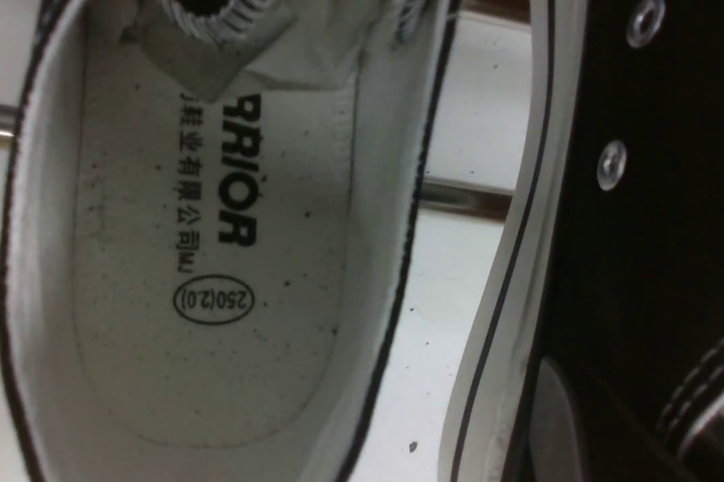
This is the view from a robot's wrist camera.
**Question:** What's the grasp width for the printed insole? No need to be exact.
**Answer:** 57 millimeters

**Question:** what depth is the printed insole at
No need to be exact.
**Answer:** 133 millimeters

